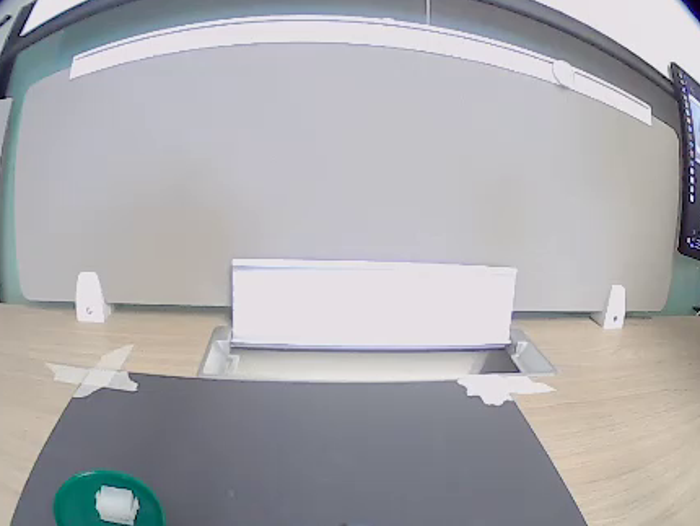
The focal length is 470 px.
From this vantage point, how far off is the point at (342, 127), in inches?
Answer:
18in.
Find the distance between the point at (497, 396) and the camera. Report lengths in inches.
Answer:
15in.
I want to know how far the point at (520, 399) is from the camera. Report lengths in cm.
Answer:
37cm.
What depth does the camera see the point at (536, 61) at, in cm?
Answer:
44cm.
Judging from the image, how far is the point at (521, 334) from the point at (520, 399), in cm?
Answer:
15cm.
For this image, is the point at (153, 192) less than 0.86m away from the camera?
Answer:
Yes.
